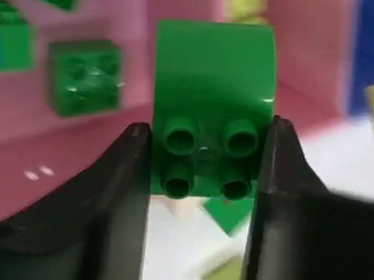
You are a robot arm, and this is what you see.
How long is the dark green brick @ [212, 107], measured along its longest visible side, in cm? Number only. 4.9
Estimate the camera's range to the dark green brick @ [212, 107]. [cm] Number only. 13.4
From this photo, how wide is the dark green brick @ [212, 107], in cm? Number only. 3.1
